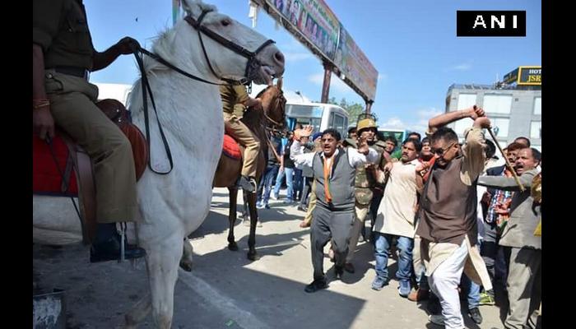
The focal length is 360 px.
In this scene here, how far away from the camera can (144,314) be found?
2682mm

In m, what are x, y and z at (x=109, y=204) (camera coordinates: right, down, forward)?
(-1.01, 0.23, 2.02)

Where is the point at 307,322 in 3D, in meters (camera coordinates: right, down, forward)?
(0.19, 1.58, 3.56)

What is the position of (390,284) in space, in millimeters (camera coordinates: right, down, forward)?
(1391, 1637, 4840)

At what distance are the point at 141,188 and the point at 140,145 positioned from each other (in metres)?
0.28

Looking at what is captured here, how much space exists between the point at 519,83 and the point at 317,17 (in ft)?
121

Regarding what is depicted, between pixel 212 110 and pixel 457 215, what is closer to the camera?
pixel 212 110

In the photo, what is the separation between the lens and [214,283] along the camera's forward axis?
4.26 metres

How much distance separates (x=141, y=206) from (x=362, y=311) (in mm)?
2782

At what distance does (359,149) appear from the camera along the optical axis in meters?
4.82

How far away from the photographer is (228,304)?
3740 millimetres

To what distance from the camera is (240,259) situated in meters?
5.18

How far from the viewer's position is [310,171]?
7855mm

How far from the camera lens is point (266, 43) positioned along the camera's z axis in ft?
8.38

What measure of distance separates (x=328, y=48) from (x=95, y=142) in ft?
53.8

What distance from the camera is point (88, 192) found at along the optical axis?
207 cm

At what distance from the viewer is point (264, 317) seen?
3.57 meters

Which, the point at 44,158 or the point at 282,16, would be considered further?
the point at 282,16

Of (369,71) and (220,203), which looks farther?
(369,71)

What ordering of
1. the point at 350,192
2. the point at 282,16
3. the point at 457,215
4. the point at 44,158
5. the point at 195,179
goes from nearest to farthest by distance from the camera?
the point at 44,158 < the point at 195,179 < the point at 457,215 < the point at 350,192 < the point at 282,16

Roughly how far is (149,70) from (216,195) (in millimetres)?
8158

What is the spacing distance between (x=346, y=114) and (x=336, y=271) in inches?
469

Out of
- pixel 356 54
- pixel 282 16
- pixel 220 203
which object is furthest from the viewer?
pixel 356 54
